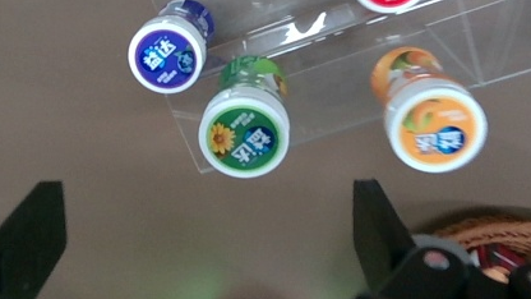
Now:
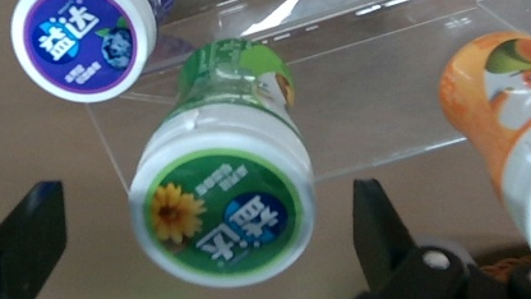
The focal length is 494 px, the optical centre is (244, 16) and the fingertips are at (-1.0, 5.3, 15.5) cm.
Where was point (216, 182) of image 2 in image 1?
[240, 121]
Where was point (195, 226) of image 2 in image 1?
[231, 144]
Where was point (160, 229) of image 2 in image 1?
[214, 146]
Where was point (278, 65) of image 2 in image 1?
[275, 70]
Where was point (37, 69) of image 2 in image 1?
[142, 75]
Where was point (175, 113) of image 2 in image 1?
[220, 92]
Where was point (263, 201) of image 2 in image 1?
[262, 131]
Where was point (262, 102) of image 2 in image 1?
[264, 87]
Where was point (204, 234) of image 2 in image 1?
[235, 148]
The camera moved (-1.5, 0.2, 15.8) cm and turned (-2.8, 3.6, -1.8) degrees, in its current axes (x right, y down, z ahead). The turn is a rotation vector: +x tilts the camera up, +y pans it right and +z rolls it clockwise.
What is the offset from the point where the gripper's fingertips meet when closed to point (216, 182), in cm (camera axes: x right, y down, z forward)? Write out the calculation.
Same point in image 1: (240, 121)
Lens distortion: small
Without the rotation = (240, 121) rotated by (2.8, -3.6, 1.8) degrees = (206, 96)
Disparity in y = 96 − 182 = -86 px
Pixels from centre = 96 − 16 = 80 px
Depth = (focal length × move down − pixels from centre × move ahead) ÷ disparity = (494 × 0.2 − 80 × 15.8) ÷ (-86) = (98.8 − 1264) ÷ (-86) = -1165.2 ÷ (-86) = 13.5 cm
Right of the camera = (x − centre x) × depth ÷ focal length = (216 − 244) × 13.5 ÷ 494 = -0.8 cm
Down from the camera = (y − centre y) × depth ÷ focal length = (182 − 16) × 13.5 ÷ 494 = 4.5 cm
Offset = (right, down, depth) − fingertips = (-0.8, 4.5, 13.5) − (-1.0, 5.3, 15.5) = (0.2, -0.8, -2.0) cm
Between the fingers? maybe
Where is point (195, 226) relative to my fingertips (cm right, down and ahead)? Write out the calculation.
Same point in image 1: (231, 144)
Lens distortion: small
Without the rotation = (231, 144) rotated by (2.8, -3.6, 1.8) degrees = (197, 118)
Disparity in y = 118 − 226 = -108 px
Pixels from centre = 118 − 16 = 102 px
Depth = (focal length × move down − pixels from centre × move ahead) ÷ disparity = (494 × 0.2 − 102 × 15.8) ÷ (-108) = (98.8 − 1611.6) ÷ (-108) = -1512.8 ÷ (-108) = 14.0 cm
Right of the camera = (x − centre x) × depth ÷ focal length = (195 − 244) × 14.0 ÷ 494 = -1.4 cm
Down from the camera = (y − centre y) × depth ÷ focal length = (226 − 16) × 14.0 ÷ 494 = 6.0 cm
Offset = (right, down, depth) − fingertips = (-1.4, 6.0, 14.0) − (-1.0, 5.3, 15.5) = (-0.4, 0.7, -1.5) cm
Between the fingers? yes
